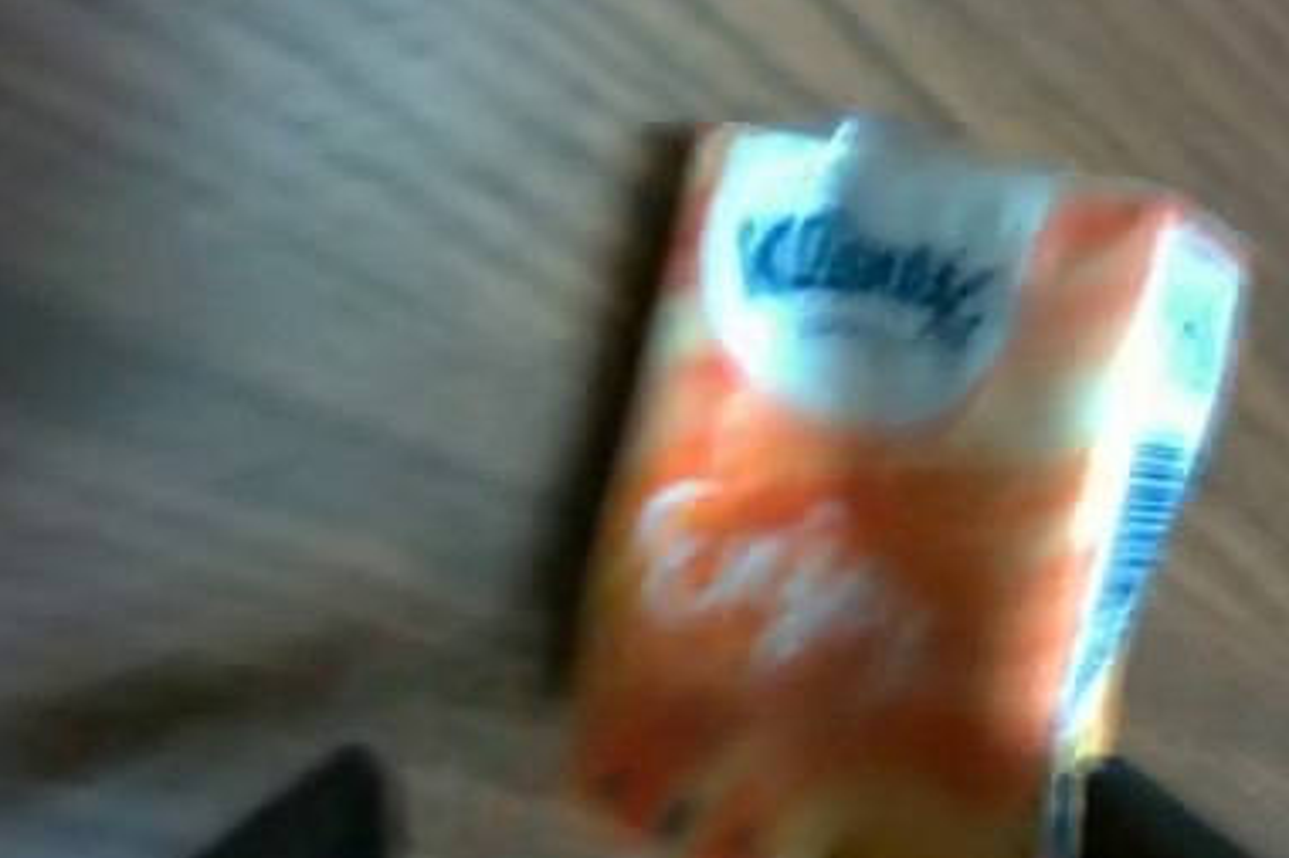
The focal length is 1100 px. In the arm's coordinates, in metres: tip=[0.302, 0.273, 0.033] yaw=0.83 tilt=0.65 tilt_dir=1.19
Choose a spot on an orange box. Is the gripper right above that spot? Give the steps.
Orange box: pixel (948, 320)
Where the gripper would land: (660, 740)
Error right in the picture: about 0.021 m
Error up in the picture: about 0.041 m
Picture right, in the arm's axes = (cos(yaw), sin(yaw)) = (cos(0.83), sin(0.83)) = (0.675, 0.738)
Picture up, in the arm's axes = (-sin(yaw), cos(yaw)) = (-0.738, 0.675)
Move = error right * picture right + error up * picture up = 0.021 * (0.675, 0.738) + 0.041 * (-0.738, 0.675) = (-0.016, 0.043) m
Goal = tip + move = (0.302, 0.273) + (-0.016, 0.043) = (0.286, 0.316) m
Length of the move = sqrt((-0.016)^2 + 0.043^2) = 0.046 m
Lined up (within 0.02 m)? 0.046 >= 0.02, so no
